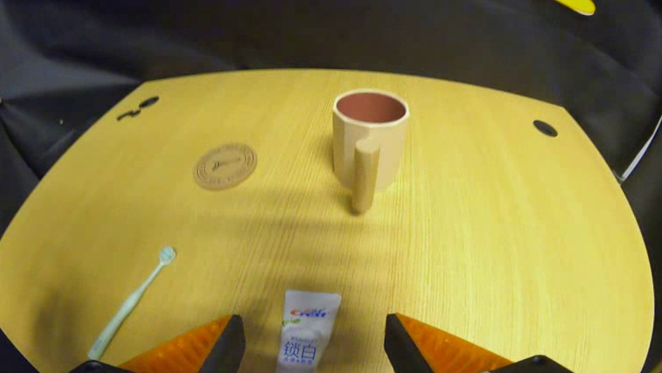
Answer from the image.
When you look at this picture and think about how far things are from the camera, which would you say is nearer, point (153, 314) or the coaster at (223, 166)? It's point (153, 314).
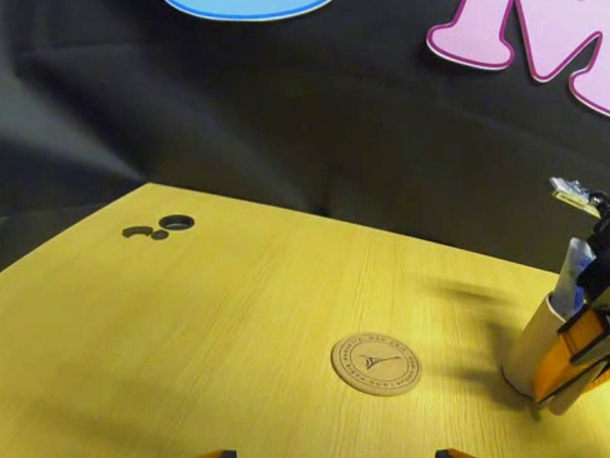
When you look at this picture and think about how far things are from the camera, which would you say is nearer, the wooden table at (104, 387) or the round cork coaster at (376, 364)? It's the wooden table.
